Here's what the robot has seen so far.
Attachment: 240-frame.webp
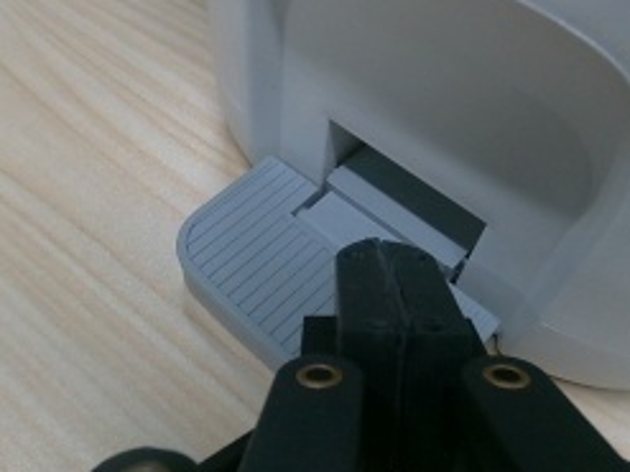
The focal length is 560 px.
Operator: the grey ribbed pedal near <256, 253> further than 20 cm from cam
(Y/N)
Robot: N
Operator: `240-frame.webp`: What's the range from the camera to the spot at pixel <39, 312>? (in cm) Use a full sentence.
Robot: The spot at pixel <39, 312> is at a depth of 12.2 cm.
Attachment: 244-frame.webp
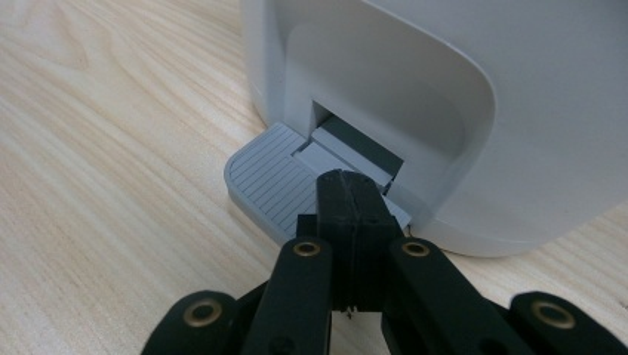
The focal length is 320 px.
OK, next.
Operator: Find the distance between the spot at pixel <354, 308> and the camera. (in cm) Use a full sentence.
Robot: The distance from the camera to the spot at pixel <354, 308> comes out to 8.1 cm.
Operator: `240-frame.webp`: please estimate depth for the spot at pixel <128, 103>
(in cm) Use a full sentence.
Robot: From the lens, the spot at pixel <128, 103> is about 16.7 cm away.
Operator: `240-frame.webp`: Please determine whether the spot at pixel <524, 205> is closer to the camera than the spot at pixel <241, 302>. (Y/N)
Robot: Y
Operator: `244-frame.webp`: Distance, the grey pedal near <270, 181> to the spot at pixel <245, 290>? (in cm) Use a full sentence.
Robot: Taking depth into account, the grey pedal near <270, 181> and the spot at pixel <245, 290> are 3.9 cm apart.
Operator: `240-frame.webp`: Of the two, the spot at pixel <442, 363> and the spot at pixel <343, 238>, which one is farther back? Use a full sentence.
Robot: Checking the spot at pixel <442, 363> against the spot at pixel <343, 238>, the farther from the camera turns out to be the spot at pixel <343, 238>.
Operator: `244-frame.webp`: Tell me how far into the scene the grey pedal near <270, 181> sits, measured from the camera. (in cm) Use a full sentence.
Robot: The grey pedal near <270, 181> lies at roughly 12.1 cm from the camera.
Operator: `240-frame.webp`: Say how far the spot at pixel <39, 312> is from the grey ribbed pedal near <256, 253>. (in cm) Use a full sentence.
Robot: The grey ribbed pedal near <256, 253> lies at a distance from the spot at pixel <39, 312> of about 4.9 cm.
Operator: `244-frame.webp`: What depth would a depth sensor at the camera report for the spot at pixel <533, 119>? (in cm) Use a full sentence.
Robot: The spot at pixel <533, 119> is at a depth of 6.6 cm.
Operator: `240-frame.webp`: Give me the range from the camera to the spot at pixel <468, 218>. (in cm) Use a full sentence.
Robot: Measured from the camera, the spot at pixel <468, 218> is 13.0 cm away.
